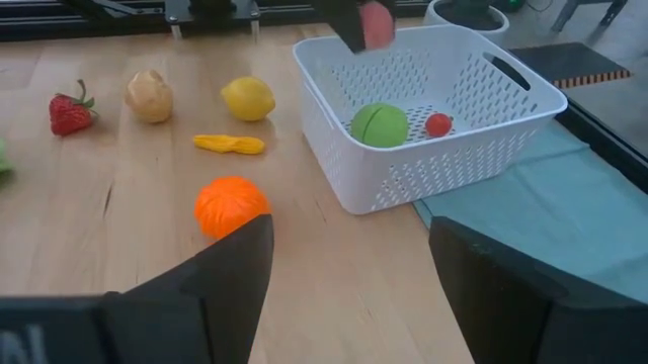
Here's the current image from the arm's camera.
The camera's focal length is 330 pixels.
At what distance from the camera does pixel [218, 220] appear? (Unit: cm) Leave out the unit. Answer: 22.7
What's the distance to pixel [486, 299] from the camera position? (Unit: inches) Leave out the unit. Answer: 3.0
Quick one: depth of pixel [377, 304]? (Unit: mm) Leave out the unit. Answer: 228
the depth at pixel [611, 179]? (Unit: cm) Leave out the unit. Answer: 32.8
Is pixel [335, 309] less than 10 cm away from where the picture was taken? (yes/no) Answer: no
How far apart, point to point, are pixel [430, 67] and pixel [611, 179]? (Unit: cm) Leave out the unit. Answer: 21.4
